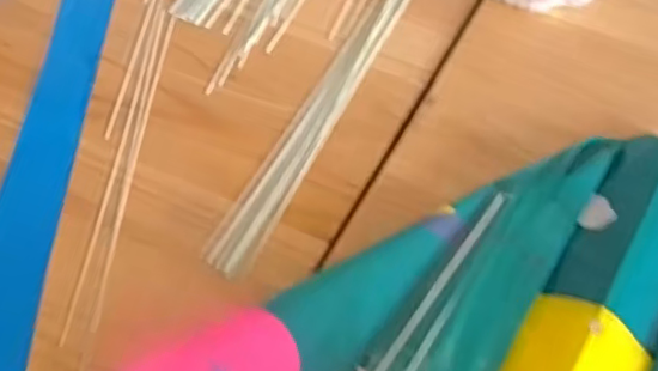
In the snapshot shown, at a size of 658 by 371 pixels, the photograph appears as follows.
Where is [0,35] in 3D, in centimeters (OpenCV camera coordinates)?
(-31.8, -14.6, 71.5)

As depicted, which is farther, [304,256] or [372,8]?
[372,8]

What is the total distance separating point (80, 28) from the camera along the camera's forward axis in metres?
0.73

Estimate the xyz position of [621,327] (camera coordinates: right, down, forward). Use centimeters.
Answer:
(20.6, 9.9, 51.9)

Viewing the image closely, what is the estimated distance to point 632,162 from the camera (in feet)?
1.99

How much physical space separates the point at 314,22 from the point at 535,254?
33.0 cm

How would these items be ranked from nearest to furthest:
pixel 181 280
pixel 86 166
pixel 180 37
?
pixel 181 280, pixel 86 166, pixel 180 37

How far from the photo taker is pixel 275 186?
2.023 feet

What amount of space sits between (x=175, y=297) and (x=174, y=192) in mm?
96

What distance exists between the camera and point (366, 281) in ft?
1.79

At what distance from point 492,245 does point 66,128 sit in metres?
0.38

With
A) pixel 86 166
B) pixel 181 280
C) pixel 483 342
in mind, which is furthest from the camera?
pixel 86 166

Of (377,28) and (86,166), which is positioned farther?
(377,28)

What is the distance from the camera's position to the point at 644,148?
0.61 meters

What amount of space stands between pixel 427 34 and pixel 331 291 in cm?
30.5

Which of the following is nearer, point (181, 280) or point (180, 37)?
point (181, 280)

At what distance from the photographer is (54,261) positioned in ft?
1.90

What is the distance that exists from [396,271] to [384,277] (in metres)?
0.01

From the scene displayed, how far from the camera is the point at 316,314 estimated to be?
53.2 centimetres

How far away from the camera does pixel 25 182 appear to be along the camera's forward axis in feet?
2.03

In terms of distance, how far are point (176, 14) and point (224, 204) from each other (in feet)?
0.78

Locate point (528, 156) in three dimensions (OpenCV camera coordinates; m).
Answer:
(0.170, -0.025, 0.621)

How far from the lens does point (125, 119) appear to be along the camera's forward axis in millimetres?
661
